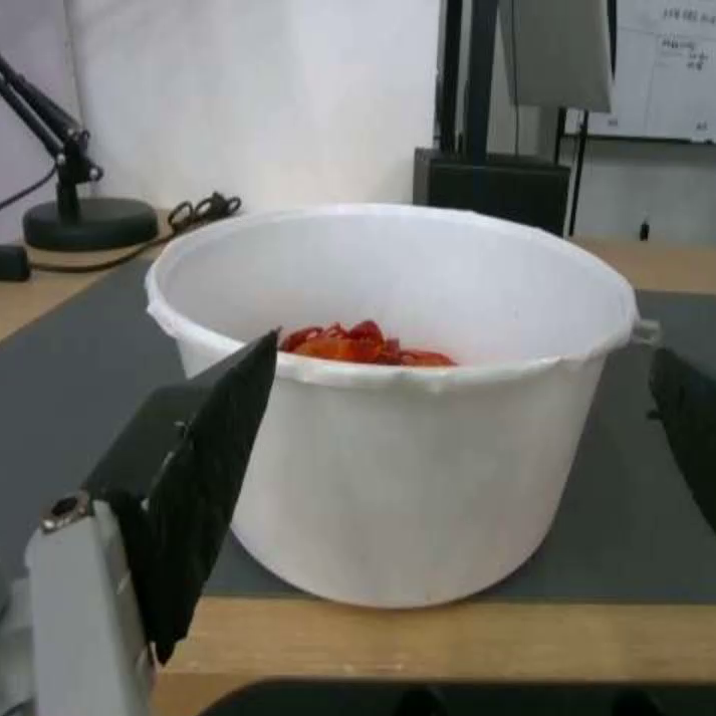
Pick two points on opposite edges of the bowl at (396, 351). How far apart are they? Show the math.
True span ≈ 21.9 cm
Edge pixels: (383, 204), (420, 606)
Apparent span = √((420 − 383)² + (606 − 204)²) = 404 px
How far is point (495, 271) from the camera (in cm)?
34.0
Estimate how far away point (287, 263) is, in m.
0.32
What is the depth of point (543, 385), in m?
0.17
